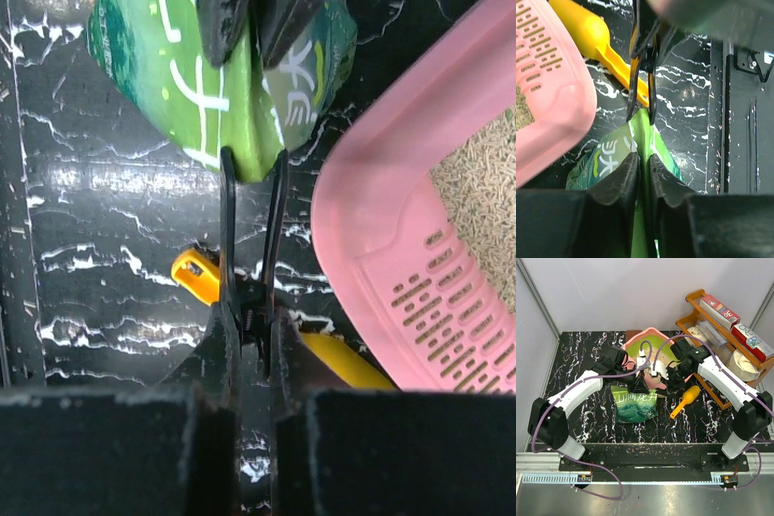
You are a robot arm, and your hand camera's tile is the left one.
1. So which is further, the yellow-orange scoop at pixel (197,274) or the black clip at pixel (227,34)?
The yellow-orange scoop
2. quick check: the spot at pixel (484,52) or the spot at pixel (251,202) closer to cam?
The spot at pixel (484,52)
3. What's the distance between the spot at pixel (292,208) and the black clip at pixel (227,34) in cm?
20.7cm
